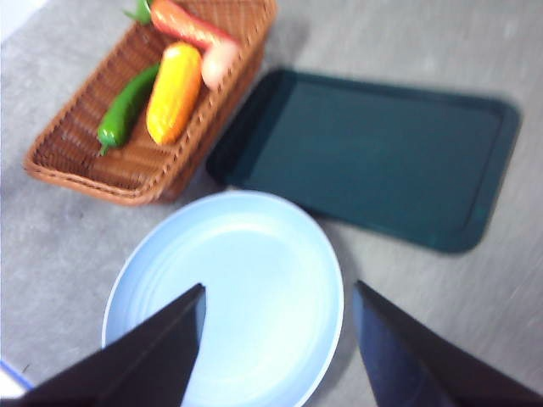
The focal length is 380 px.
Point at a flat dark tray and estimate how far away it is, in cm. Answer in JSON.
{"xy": [373, 153], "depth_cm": 35.7}
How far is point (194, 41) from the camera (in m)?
0.47
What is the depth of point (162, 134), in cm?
39.5
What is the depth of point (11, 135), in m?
0.56
